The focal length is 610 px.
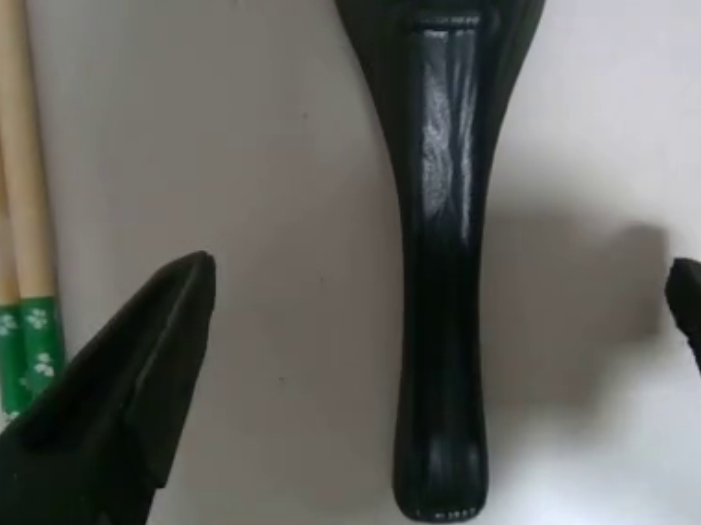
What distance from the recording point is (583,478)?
147 mm

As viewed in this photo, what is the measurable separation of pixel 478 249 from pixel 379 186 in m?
0.030

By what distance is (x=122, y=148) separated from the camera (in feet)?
0.498

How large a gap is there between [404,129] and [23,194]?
0.090m

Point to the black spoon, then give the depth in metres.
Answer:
[441,234], 0.126 metres

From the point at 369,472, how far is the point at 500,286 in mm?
58

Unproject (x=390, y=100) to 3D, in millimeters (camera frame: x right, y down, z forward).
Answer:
(9, -34, 127)

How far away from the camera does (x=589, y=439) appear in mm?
146

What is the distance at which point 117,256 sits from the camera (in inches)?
5.98

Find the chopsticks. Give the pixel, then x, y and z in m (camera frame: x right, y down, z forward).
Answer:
(8,177), at (-0.079, -0.019, 0.146)

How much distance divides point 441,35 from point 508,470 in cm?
10.5

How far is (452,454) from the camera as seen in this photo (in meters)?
0.129

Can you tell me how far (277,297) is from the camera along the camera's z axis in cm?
14.9

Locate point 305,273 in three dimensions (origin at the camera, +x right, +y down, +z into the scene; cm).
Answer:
(-1.1, 0.3, 14.8)

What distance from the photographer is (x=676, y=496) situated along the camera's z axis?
14.5 cm

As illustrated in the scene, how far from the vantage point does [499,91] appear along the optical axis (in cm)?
12.6
